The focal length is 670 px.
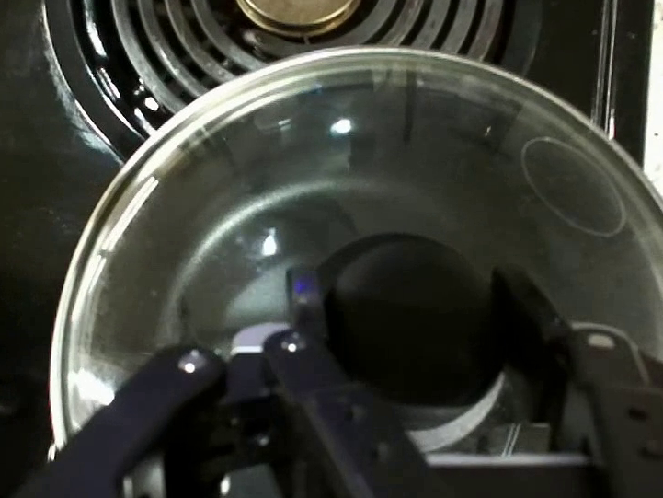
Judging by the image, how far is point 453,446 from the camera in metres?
0.169

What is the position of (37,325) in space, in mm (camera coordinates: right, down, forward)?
(-129, 34, 289)

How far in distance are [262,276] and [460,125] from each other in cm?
7.4

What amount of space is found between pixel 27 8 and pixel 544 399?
11.41 inches

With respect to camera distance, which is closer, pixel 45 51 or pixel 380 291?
pixel 380 291

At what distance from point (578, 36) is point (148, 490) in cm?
30.4

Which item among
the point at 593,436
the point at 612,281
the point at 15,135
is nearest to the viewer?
the point at 593,436

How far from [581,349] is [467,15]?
22.5 cm

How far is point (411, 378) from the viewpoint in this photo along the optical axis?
0.507ft

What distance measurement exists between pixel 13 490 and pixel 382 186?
0.671 feet

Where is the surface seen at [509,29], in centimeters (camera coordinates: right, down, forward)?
(8.3, -10.2, 32.1)

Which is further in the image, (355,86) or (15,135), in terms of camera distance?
(15,135)

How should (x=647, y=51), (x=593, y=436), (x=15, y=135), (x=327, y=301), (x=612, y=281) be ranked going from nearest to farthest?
(x=593, y=436) → (x=327, y=301) → (x=612, y=281) → (x=15, y=135) → (x=647, y=51)

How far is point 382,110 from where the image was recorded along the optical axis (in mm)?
203

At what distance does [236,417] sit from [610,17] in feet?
0.963

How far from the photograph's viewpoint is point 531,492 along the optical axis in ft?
0.301

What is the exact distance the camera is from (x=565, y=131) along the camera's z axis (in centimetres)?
19.6

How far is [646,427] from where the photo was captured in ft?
0.317

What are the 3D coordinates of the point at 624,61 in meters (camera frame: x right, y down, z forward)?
(0.135, -0.087, 0.322)

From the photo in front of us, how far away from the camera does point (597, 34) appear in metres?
0.328

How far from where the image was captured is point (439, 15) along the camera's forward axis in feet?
1.023

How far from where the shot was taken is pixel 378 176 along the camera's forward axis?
0.693 ft

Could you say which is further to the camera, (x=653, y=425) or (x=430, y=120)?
(x=430, y=120)
